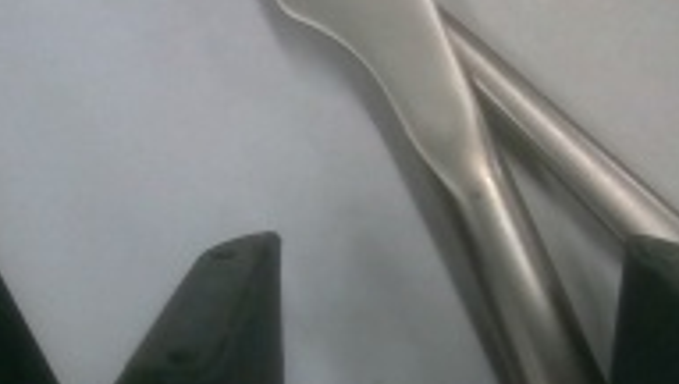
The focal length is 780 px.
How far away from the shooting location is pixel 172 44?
0.126m

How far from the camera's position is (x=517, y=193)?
11.3 cm

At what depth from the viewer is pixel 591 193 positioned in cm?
11.2

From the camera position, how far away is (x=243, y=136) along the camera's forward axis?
0.123 meters

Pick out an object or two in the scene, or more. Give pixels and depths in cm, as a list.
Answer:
- fork [623,200]: 11.1 cm
- knife [410,62]: 11.8 cm

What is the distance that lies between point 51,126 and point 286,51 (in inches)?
1.58

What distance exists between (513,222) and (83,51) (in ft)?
0.241

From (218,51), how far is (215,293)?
0.053m

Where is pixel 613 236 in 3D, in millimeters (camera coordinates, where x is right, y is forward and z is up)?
(41, 113, -7)

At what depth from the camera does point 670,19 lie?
115mm

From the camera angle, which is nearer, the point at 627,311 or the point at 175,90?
the point at 627,311

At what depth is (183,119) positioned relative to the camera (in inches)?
4.91

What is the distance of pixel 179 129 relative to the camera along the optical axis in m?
0.125

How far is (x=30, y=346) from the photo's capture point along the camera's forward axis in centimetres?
12.7

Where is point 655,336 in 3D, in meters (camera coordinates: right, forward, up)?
(0.034, 0.081, -0.016)

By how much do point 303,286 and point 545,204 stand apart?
39 millimetres

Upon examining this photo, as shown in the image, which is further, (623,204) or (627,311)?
(623,204)
